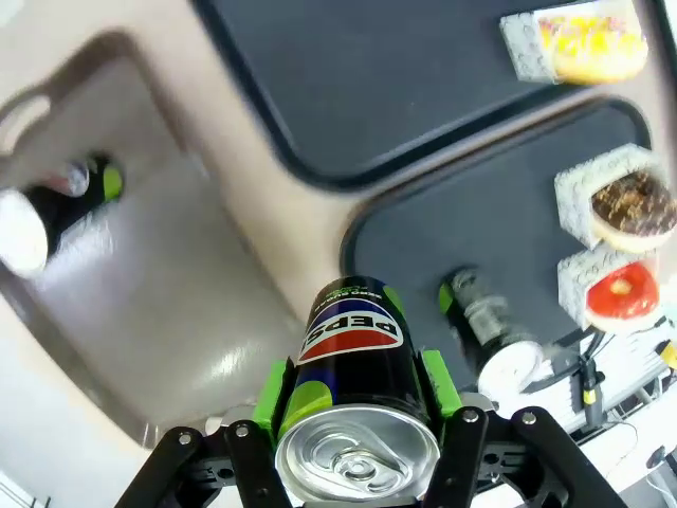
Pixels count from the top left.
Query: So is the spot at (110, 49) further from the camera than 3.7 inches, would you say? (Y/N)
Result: Y
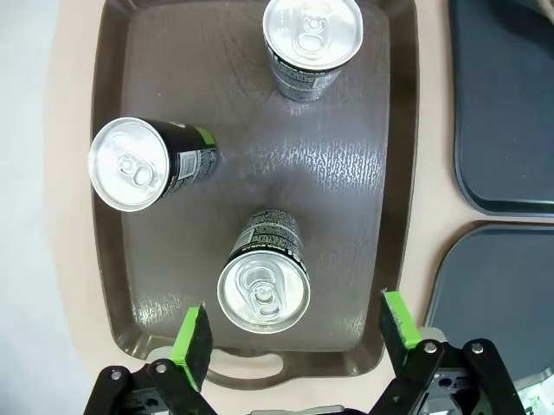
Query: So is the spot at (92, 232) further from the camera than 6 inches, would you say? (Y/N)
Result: Y
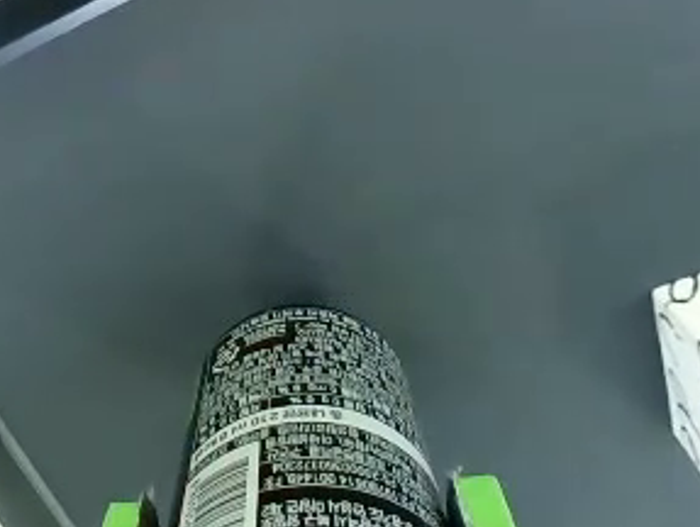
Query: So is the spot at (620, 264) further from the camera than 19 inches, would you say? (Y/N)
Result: N
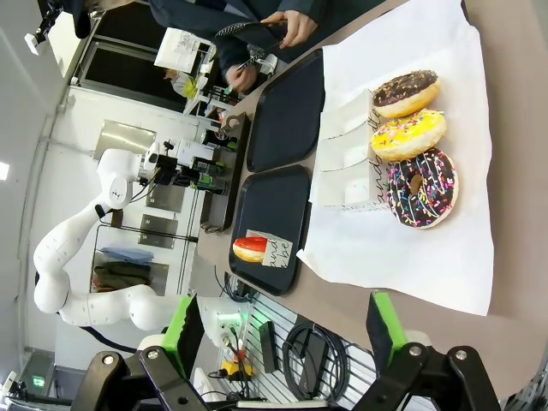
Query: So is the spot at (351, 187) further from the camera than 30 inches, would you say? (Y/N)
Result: N
